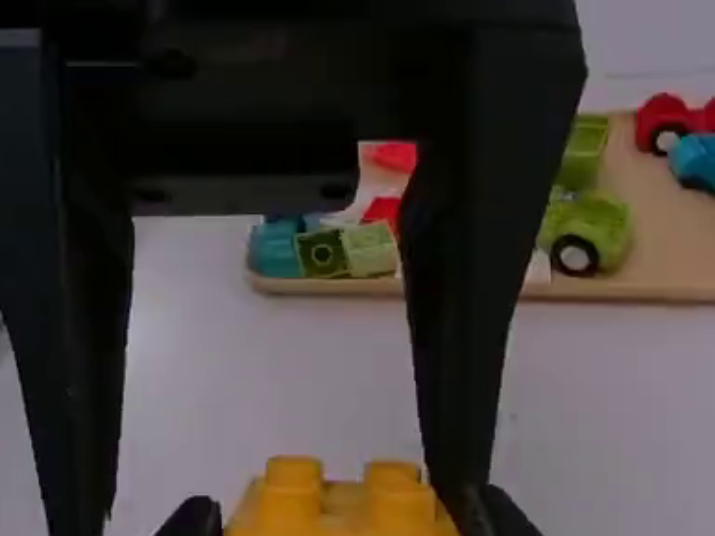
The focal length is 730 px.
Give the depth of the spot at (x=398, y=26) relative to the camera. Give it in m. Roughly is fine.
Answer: That's 0.11m.
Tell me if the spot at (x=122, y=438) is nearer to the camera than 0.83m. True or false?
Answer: true
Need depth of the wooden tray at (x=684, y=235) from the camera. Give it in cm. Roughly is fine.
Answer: It's roughly 48cm from the lens.
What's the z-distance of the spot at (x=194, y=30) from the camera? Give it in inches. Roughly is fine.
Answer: About 4in from the camera.
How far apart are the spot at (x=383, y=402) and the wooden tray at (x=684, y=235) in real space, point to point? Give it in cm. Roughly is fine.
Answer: Close to 24cm.
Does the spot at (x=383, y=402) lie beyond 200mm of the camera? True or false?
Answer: true
